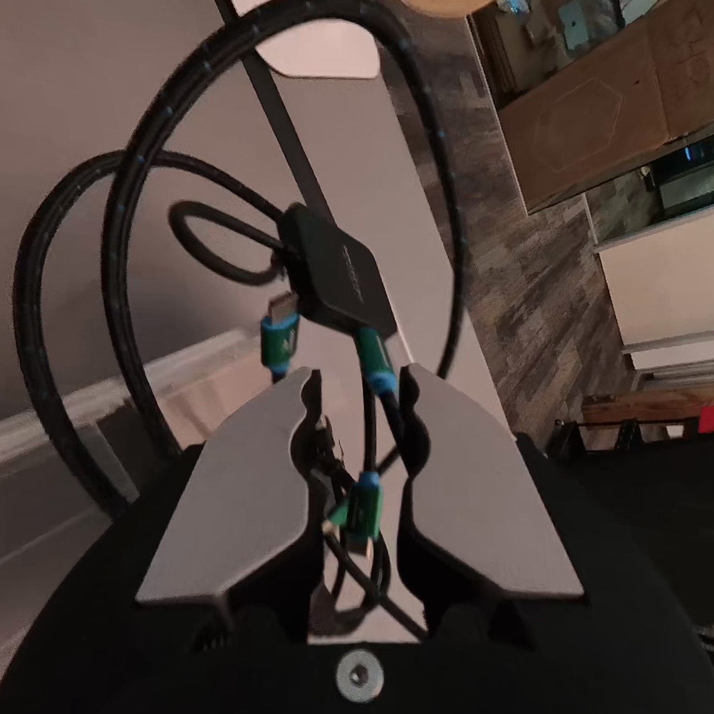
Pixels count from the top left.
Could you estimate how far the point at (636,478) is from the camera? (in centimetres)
~60.3 cm.
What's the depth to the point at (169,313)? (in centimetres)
~25.5 cm.
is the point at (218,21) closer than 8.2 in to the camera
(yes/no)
No.
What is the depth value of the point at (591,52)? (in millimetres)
~2067 mm.
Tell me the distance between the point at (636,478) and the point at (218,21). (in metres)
~0.745 m.
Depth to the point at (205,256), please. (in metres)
~0.213 m.
